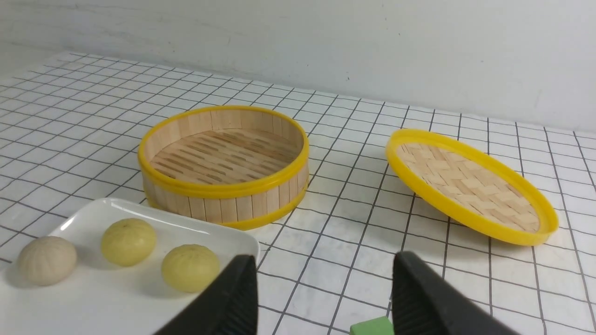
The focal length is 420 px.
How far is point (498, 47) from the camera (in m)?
0.718
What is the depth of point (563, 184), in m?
0.605
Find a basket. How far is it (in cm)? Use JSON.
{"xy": [224, 152], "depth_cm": 61.3}
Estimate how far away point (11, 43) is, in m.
1.135
